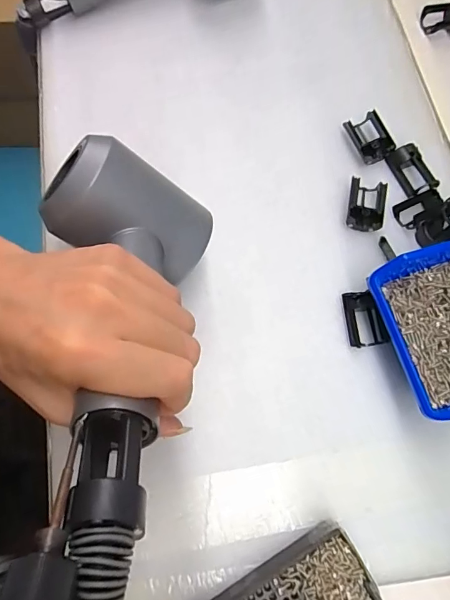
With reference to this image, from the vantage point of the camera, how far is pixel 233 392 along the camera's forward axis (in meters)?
0.321

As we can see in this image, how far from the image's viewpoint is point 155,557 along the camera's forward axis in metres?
0.281

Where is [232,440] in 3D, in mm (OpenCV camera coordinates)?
(5, 103, 309)

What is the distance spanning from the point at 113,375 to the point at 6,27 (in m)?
1.048

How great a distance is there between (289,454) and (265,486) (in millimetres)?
28

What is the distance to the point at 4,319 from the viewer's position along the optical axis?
178 millimetres

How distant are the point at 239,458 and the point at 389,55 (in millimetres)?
408

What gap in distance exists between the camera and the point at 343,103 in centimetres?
40.6

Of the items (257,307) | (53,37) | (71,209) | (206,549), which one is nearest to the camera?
(71,209)

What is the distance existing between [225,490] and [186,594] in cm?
6.8

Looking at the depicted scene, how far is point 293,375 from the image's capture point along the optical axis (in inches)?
12.81

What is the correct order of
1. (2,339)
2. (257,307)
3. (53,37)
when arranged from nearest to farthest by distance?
1. (2,339)
2. (257,307)
3. (53,37)

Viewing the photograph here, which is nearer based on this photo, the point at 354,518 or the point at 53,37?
the point at 354,518

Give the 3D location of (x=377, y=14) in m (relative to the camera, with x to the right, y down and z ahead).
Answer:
(0.159, -0.298, 0.439)

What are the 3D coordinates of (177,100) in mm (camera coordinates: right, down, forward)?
(-48, -203, 418)

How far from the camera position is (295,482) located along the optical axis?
300 mm

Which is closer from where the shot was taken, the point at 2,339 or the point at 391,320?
the point at 2,339

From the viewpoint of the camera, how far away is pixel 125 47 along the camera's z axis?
430 millimetres

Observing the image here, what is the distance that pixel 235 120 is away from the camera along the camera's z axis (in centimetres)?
40.9

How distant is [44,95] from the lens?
1.315 ft

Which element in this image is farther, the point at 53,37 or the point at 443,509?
the point at 53,37

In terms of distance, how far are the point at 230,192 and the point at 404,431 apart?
244mm

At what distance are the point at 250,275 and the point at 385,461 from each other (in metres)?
0.171
